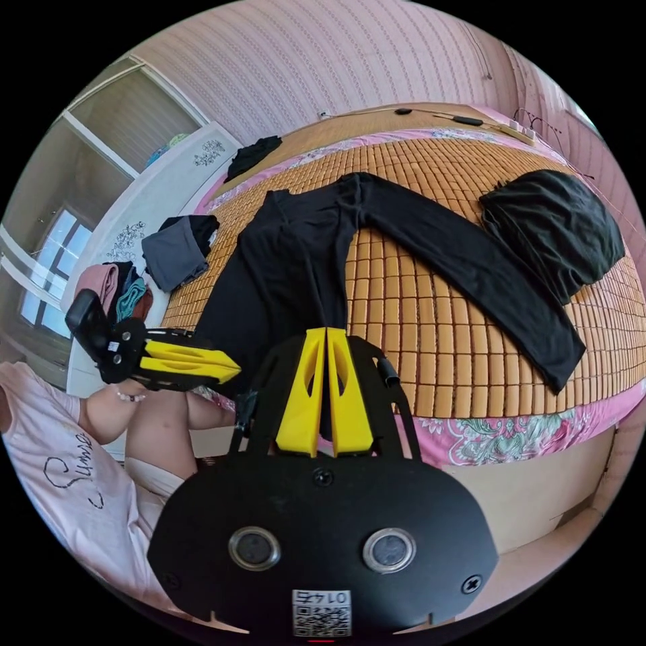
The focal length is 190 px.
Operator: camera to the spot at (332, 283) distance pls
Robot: 28.2 centimeters
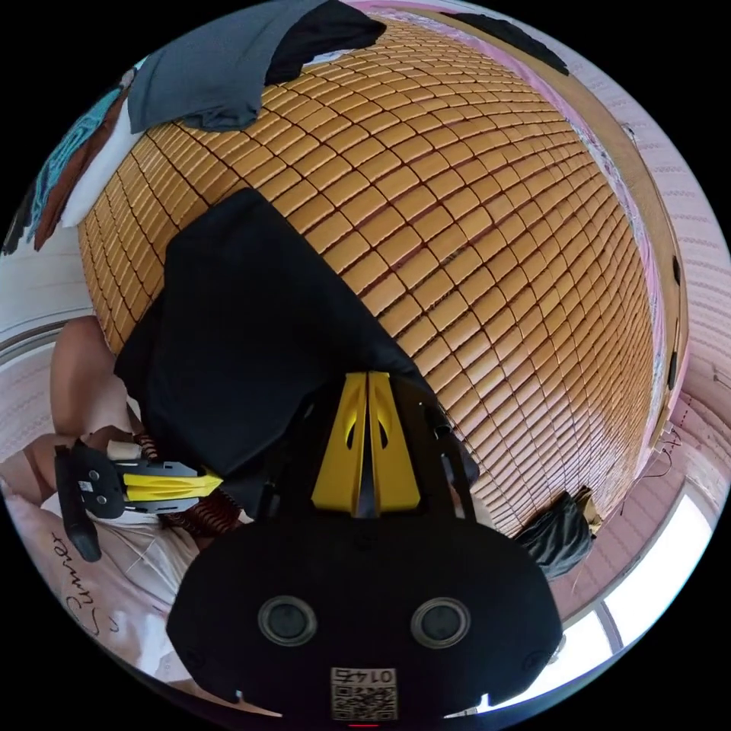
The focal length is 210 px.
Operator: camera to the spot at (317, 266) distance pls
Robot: 12.5 centimeters
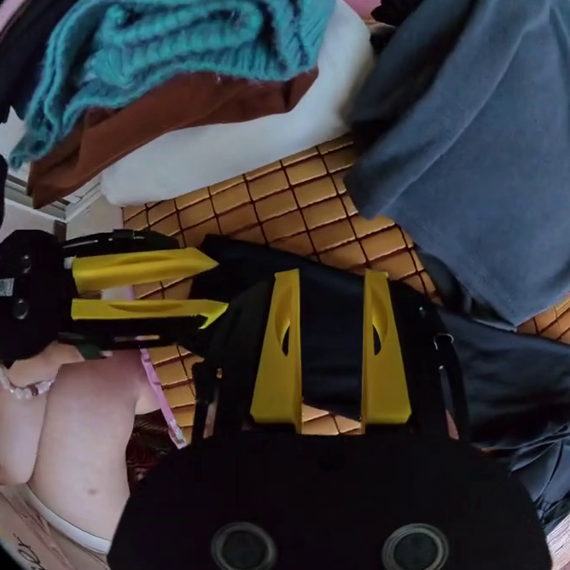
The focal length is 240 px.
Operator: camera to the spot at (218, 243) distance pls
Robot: 23.7 centimeters
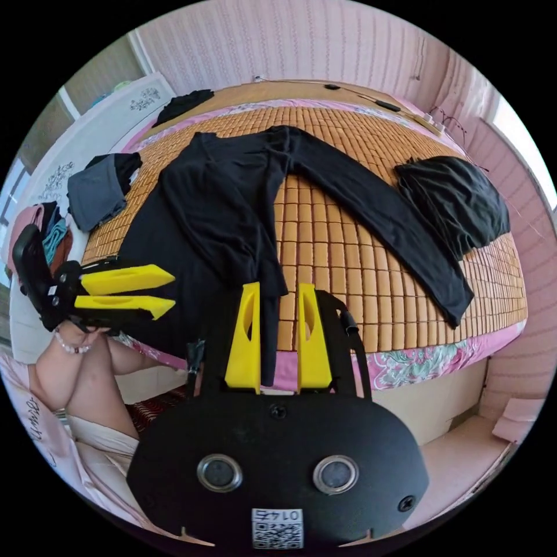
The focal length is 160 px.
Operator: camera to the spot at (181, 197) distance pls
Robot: 25.6 centimeters
